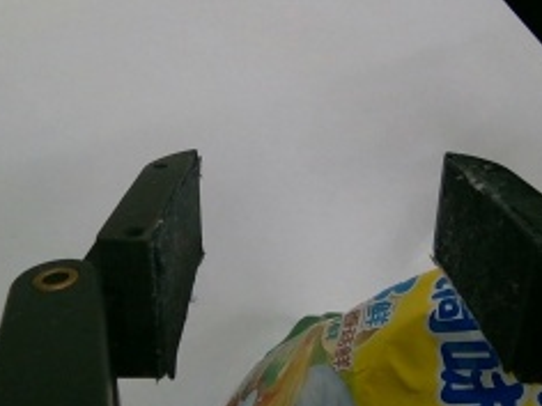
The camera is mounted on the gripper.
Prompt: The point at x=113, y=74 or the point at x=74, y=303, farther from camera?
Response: The point at x=113, y=74

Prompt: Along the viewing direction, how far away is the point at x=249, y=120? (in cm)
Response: About 30.2 cm

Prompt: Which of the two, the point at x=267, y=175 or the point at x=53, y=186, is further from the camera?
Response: The point at x=267, y=175

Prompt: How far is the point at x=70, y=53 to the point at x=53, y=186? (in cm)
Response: About 8.3 cm

